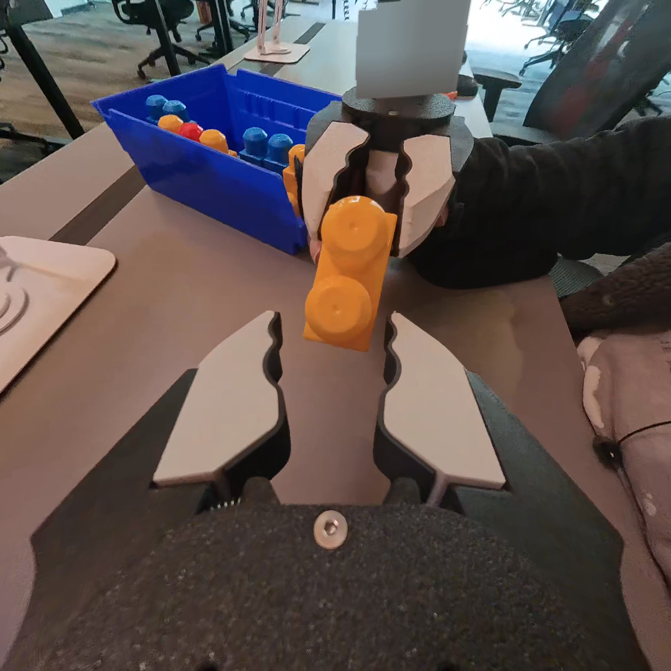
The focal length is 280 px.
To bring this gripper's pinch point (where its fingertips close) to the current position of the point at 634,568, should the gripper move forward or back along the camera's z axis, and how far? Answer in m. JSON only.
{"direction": "forward", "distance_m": 0.043}

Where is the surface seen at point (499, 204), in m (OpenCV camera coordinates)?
(0.169, -0.136, 0.291)

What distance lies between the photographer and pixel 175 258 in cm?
33.5

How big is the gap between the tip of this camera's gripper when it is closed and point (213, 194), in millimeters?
289

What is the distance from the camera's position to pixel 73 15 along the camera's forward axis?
3.839 m

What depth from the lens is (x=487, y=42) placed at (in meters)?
3.760

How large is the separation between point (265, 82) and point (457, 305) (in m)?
0.423

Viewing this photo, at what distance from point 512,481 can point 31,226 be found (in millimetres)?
540

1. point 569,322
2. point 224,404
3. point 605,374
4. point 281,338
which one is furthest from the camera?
point 569,322

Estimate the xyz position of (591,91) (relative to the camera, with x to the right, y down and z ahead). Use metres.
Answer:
(0.690, -0.660, 0.760)

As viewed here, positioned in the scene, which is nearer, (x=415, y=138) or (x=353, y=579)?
(x=353, y=579)

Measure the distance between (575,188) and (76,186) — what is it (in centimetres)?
64.1

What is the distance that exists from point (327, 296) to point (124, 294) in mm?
293

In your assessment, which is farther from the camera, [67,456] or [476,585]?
[67,456]

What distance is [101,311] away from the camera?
0.287 metres

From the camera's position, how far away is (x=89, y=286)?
0.299 m

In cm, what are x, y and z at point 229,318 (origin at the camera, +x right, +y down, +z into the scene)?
(-10.8, -1.7, 28.9)

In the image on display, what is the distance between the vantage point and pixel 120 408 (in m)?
0.233

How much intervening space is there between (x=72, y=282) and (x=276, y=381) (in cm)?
33.1

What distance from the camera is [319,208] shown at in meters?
0.135

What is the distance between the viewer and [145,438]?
0.068 m

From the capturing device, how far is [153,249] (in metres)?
0.343

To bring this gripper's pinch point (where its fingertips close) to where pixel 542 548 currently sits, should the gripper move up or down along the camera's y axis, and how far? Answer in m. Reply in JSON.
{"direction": "down", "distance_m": 0.048}

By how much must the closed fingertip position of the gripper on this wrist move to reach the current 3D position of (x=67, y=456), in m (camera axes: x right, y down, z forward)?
(-0.199, 0.100, 0.067)

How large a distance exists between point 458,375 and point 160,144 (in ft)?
1.295

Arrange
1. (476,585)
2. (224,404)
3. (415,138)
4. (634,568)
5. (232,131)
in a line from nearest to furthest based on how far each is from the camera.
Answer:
(476,585)
(224,404)
(415,138)
(634,568)
(232,131)

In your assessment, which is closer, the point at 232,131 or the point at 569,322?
the point at 569,322
